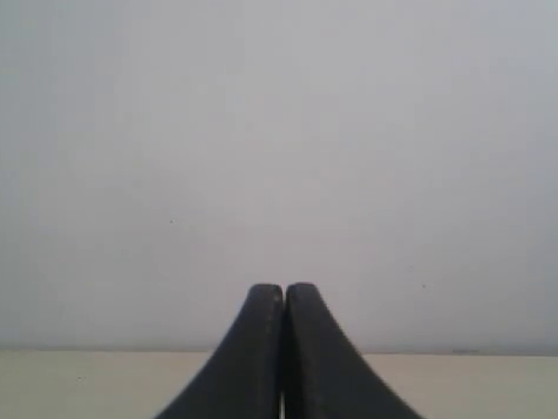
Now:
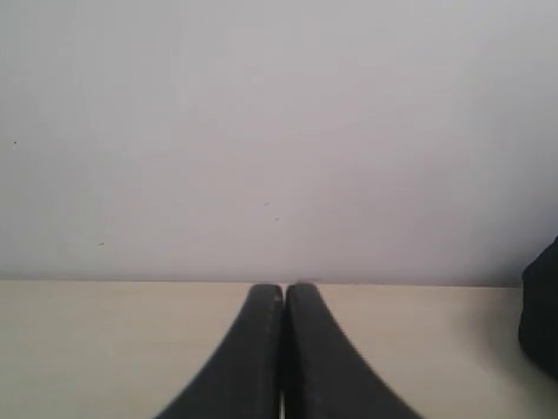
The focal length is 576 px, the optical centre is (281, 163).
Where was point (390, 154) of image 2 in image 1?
[551, 213]
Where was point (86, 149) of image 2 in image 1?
[240, 223]
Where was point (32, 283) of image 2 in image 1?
[196, 351]
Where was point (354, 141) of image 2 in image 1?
[508, 201]
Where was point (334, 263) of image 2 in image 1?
[497, 333]
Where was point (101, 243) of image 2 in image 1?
hidden
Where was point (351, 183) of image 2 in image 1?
[508, 246]
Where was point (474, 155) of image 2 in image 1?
out of view
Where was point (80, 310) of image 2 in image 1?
hidden
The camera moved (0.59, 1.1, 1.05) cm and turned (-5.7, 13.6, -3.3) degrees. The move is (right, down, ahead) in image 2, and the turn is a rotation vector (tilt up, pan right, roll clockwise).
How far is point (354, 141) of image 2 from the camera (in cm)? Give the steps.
In image 1: (508, 201)
Lens distortion: small
With the camera's turn undone = (508, 201) rotated by (5.7, -13.6, 3.3) degrees = (360, 151)
Disparity in y = 151 - 141 = 10 px
Pixels from centre = 151 - 163 = -12 px
Depth = (focal length * move down - pixels from centre * move ahead) / disparity = (576 * 1.1 - (-12) * 1.05) / 10 = (633.6 - (-12.6)) / 10 = 646.2 / 10 = 64.6 cm
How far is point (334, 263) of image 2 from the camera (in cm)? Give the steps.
In image 1: (497, 333)
Lens distortion: small
With the camera's turn undone = (497, 333) rotated by (5.7, -13.6, 3.3) degrees = (340, 272)
Disparity in y = 272 - 263 = 9 px, too small to triangulate
Depth ~ 70.2 cm
